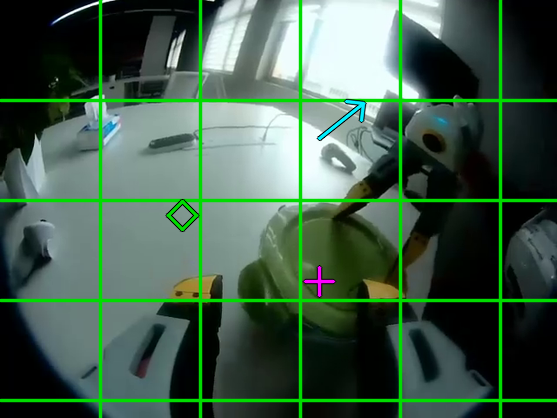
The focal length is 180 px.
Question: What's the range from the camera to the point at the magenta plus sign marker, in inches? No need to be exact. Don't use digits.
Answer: six inches

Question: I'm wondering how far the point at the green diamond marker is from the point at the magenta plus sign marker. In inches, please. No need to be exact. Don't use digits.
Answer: eight inches

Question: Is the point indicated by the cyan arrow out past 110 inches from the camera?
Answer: no

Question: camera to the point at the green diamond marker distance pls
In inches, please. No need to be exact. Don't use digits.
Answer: nine inches

